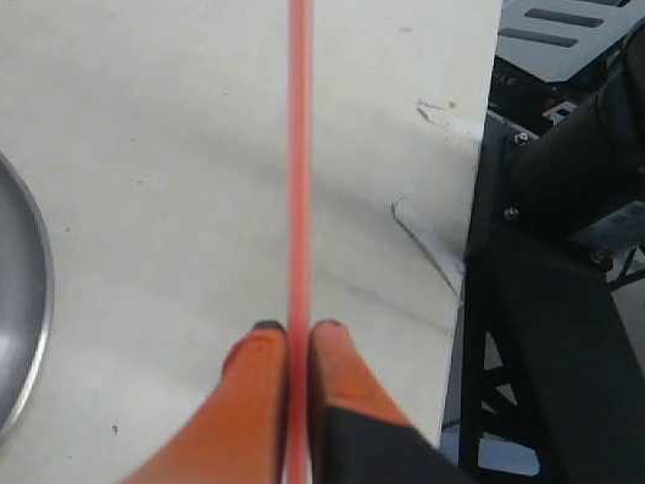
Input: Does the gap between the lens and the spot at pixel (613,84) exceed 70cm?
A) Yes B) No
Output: B) No
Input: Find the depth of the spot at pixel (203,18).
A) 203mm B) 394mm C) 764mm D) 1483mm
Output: B) 394mm
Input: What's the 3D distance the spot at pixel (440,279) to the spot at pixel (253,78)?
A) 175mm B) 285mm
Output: A) 175mm
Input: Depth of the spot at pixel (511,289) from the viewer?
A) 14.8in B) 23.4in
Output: A) 14.8in
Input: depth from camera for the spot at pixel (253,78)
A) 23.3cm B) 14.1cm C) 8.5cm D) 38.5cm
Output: D) 38.5cm
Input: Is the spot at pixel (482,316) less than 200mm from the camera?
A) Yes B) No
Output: B) No
